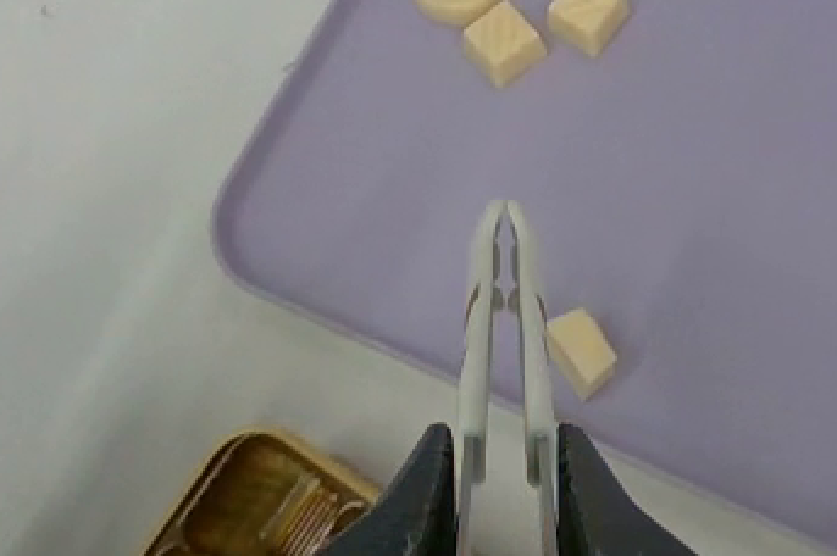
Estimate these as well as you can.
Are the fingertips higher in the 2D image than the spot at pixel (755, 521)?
yes
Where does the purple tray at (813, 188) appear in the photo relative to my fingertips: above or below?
above
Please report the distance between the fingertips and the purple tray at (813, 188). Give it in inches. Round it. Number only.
10
